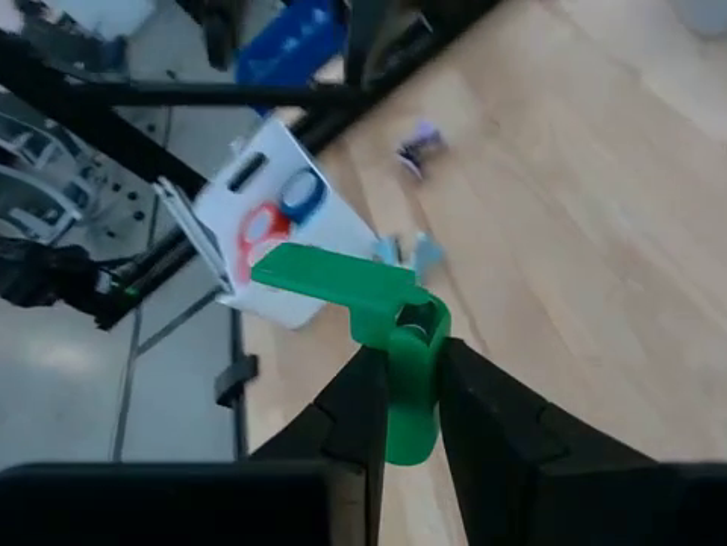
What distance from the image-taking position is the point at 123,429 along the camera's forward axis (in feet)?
7.235

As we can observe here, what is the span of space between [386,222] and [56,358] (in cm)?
326.1

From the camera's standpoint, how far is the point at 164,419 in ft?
6.688

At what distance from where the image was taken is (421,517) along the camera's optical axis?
309 mm

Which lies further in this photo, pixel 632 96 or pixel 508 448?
pixel 632 96

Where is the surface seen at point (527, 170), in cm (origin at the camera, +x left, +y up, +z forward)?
(-13.0, 8.1, 38.7)

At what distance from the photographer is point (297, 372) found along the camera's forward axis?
17.35 inches

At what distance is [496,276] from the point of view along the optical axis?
1.179 feet

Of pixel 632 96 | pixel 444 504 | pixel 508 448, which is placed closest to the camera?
pixel 508 448

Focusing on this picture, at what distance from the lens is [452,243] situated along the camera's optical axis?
15.74 inches

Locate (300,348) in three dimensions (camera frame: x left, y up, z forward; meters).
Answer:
(0.058, -0.069, 0.453)

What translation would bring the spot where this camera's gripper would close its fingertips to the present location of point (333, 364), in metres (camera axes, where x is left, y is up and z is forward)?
(0.035, -0.059, 0.309)

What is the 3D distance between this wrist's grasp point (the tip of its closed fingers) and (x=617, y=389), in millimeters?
217

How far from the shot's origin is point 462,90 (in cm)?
48.5

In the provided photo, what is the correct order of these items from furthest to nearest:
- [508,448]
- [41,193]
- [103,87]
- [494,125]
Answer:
1. [41,193]
2. [103,87]
3. [494,125]
4. [508,448]

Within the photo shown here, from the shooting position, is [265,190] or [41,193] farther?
[41,193]

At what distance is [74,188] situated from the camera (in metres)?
3.174

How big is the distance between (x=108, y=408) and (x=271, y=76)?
1722 mm

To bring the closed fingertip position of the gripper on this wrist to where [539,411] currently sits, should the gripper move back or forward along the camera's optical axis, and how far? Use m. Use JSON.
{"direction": "back", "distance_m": 0.039}

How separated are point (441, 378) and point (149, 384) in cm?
242.2

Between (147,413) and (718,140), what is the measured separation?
2280 mm

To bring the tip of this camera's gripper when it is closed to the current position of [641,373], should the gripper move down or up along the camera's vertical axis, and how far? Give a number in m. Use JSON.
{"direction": "down", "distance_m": 0.037}

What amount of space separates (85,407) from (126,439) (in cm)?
52.7

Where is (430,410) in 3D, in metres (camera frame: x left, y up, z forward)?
(-0.015, -0.030, 0.106)

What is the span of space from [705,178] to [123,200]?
3763 mm

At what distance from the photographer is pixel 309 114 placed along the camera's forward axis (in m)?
0.593

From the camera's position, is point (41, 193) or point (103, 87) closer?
point (103, 87)
